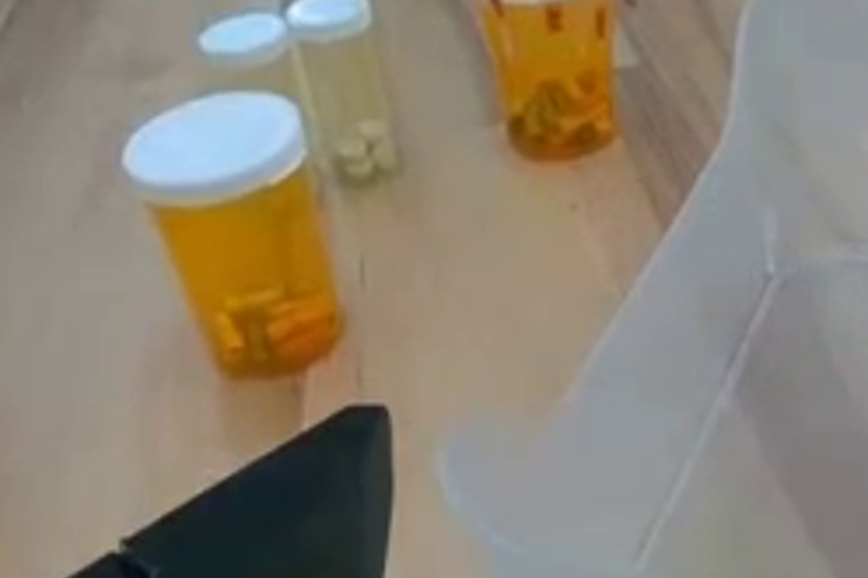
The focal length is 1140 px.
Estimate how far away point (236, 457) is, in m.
0.288
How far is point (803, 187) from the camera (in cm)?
32.1
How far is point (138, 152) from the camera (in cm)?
27.9
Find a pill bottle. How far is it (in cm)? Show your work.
Location: (218, 155)
Edge pixels: (194, 102), (313, 360)
Span in the image = √((313 − 194)² + (360 − 102)²) = 284 px
Actual span ≈ 7.5 cm
Depth = focal length × actual span ÷ span in the image = 1140 × 7.5 ÷ 284 = 30.1 cm
